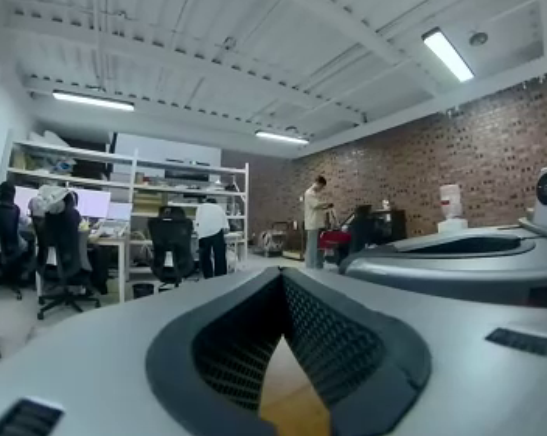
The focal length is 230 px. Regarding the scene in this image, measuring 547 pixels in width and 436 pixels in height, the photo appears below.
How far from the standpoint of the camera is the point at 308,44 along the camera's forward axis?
6.537 ft

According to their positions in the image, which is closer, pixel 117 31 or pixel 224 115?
pixel 117 31

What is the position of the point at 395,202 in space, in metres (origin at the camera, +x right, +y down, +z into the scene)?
(1.843, -0.159, 3.347)

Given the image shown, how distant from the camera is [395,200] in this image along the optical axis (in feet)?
10.976

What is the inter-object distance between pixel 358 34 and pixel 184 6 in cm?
166.1

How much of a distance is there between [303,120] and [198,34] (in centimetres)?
253.5

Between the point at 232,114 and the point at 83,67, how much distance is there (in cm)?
252.4

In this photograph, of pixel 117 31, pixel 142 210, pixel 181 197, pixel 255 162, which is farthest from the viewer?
pixel 255 162

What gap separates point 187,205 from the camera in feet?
11.601

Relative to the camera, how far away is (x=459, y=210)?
2.351 metres

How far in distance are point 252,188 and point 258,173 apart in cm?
52.2

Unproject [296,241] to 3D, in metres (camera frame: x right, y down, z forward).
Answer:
(0.483, 0.515, 5.224)

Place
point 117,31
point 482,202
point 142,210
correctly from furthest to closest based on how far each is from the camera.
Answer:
point 142,210, point 482,202, point 117,31

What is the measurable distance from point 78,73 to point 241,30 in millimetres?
2596

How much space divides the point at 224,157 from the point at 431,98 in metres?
5.264

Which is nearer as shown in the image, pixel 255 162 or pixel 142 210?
pixel 142 210

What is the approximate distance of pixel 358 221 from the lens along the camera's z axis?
2.761 metres

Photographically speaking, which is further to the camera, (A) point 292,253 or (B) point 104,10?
(A) point 292,253

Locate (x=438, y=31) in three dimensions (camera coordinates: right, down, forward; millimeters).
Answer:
(1378, -1411, 1224)

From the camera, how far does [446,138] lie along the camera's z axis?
2.602 metres

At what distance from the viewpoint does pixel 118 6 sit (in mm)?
1353

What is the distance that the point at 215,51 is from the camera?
7.013 feet

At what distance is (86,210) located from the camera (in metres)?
2.576
